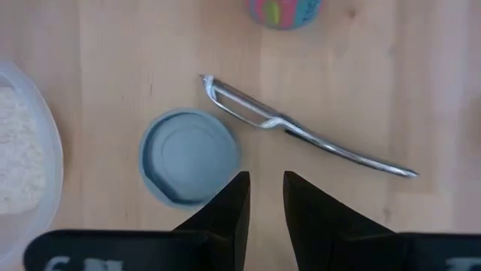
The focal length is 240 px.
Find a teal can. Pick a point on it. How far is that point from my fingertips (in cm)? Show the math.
Where the fingertips would meet: pixel (265, 180), depth ≈ 11.0 cm
Teal can: pixel (282, 14), depth ≈ 15.0 cm
Forward = object depth - fingertip depth = 15.0 - 11.0 = 4.0 cm
Right of the fingertips ≈ 1.5 cm
Down from the fingertips ≈ -9.6 cm
Distance = √(forward² + right² + down²) = √(4.0² + 1.5² + (-9.6)²) = 10.5 cm
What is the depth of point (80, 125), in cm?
19.0
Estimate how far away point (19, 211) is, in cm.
18.6
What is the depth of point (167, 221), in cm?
18.9
